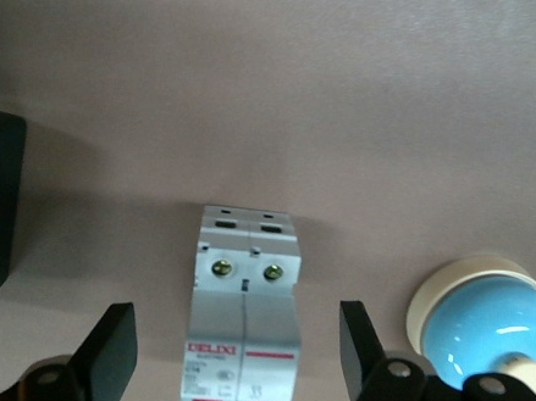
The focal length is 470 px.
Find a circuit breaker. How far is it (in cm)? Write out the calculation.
Location: (244, 343)
Endpoints: (190, 321), (298, 332)
Span in the image = sqrt((298 - 190)**2 + (332 - 321)**2) = 109 px
Physical span ~ 3.3 cm
Distance = focal length * physical span / span in the image = 470 * 3.3 / 109 = 14.2 cm
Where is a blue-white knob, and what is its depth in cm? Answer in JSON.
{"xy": [491, 324], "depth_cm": 18.2}
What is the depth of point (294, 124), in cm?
18.9
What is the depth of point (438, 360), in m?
0.192
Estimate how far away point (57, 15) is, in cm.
17.3
